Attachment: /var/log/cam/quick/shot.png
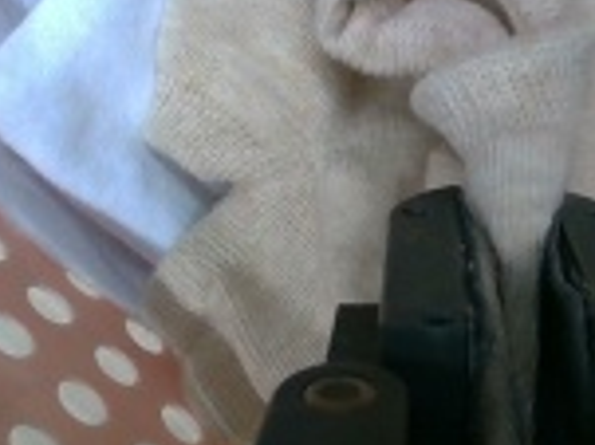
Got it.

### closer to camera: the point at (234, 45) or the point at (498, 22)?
The point at (498, 22).

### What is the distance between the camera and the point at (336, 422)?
Approximately 6.7 centimeters.

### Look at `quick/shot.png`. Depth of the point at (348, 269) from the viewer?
Approximately 12.8 centimeters.

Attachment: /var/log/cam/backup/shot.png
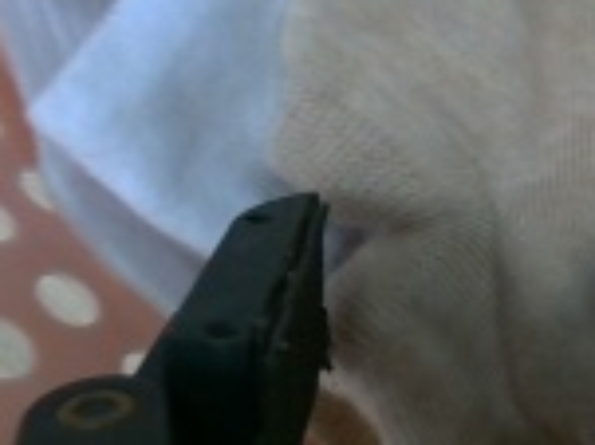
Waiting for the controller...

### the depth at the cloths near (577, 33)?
Approximately 10.8 centimeters.

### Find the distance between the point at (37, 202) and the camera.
Approximately 12.7 centimeters.

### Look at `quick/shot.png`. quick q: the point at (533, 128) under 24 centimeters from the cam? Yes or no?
Yes.

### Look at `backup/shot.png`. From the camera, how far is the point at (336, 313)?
Approximately 9.9 centimeters.

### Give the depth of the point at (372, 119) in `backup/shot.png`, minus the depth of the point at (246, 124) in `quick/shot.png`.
-4.0 centimeters.

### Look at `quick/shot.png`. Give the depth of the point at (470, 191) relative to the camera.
Approximately 10.5 centimeters.

